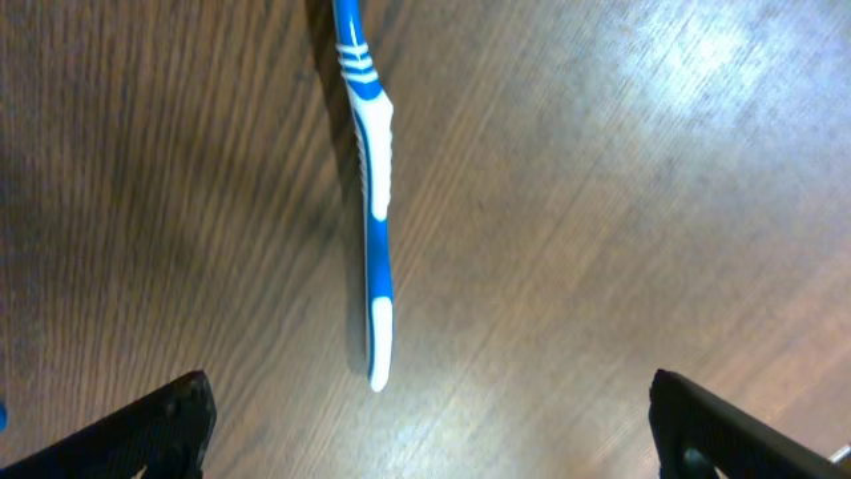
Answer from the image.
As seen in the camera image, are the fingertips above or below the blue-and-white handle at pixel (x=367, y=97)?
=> Below
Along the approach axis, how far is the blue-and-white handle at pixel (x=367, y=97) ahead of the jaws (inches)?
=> 1.9 inches
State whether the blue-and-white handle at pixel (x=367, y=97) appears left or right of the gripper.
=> Left
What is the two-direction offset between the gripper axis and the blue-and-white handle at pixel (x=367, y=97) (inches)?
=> 0.6 inches left, 2.3 inches up
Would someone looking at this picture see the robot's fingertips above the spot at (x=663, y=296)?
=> No
